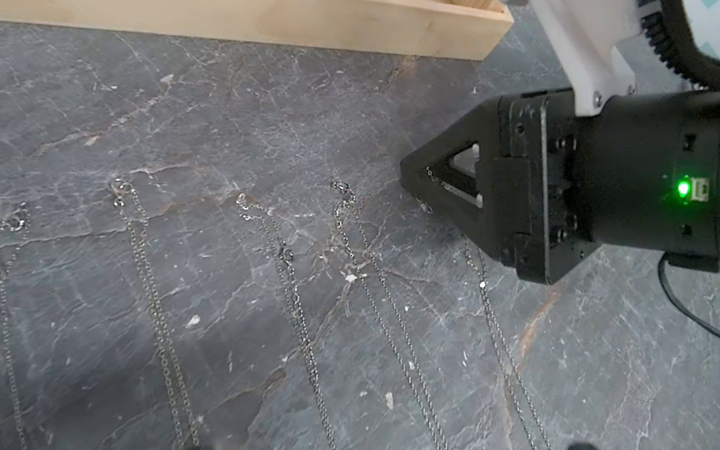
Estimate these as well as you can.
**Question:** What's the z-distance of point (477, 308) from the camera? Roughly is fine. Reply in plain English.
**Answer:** Seen from the camera, point (477, 308) lies at a depth of 24 centimetres.

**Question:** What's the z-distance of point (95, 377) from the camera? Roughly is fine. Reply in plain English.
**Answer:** Seen from the camera, point (95, 377) lies at a depth of 16 centimetres.

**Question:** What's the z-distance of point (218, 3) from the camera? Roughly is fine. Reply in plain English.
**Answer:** Seen from the camera, point (218, 3) lies at a depth of 23 centimetres.

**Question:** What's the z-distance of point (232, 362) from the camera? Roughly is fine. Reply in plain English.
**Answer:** Seen from the camera, point (232, 362) lies at a depth of 18 centimetres.

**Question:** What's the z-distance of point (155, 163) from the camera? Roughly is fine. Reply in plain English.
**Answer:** Seen from the camera, point (155, 163) lies at a depth of 21 centimetres.

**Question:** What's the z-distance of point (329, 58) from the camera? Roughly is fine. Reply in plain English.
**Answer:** Seen from the camera, point (329, 58) lies at a depth of 28 centimetres.

